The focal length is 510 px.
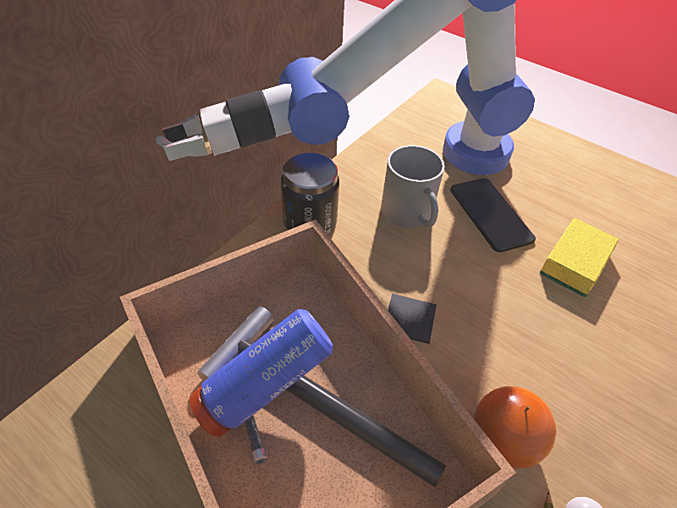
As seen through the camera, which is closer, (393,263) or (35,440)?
(35,440)

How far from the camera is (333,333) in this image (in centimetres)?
65.2

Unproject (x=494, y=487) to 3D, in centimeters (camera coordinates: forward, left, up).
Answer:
(46.8, -14.4, -21.4)

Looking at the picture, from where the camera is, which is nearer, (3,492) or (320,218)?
(3,492)

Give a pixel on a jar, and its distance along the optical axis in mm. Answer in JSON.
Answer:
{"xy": [310, 191], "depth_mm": 689}

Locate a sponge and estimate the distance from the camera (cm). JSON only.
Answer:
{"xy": [579, 256], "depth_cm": 71.4}

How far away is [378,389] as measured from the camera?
60.4 cm

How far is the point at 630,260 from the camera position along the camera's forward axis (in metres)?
0.76

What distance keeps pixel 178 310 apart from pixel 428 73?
2.46m

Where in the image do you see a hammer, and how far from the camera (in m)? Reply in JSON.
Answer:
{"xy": [329, 404], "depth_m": 0.563}

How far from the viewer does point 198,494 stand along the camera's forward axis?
1.714 ft

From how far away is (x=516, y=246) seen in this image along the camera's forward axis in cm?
76.2

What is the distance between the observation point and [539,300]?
2.313 feet

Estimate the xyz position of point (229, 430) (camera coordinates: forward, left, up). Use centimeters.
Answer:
(56.4, 12.1, -19.6)

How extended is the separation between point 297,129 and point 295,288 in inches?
9.27

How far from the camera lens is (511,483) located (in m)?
0.54

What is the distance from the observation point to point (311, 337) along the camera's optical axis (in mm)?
517

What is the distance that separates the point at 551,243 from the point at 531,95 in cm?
22.8

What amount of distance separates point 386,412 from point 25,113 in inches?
23.79

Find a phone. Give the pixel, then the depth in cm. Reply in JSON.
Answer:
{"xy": [492, 215], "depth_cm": 79.9}

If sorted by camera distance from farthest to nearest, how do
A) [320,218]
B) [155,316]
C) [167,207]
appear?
[167,207] → [320,218] → [155,316]
